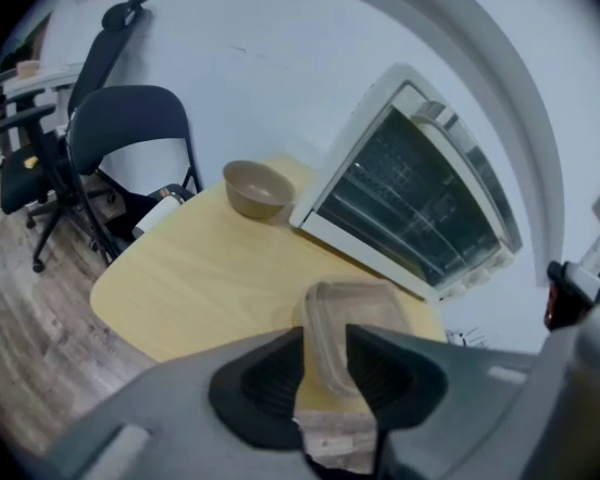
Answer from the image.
camera range gap the spot at (273, 199) over the spot at (379, 344)	0.231 m
camera range gap the spot at (411, 304) over the spot at (223, 325)	0.168 m
camera range gap the spot at (329, 257) over the spot at (236, 331)	0.130 m
estimated 3D distance, the spot at (236, 331) to the spot at (200, 143)	0.765 m
the spot at (200, 143) depth value	0.600 m
est. distance the spot at (379, 344) to the spot at (329, 257)	0.208 m
the spot at (411, 304) to the spot at (223, 325) dist	0.380 m
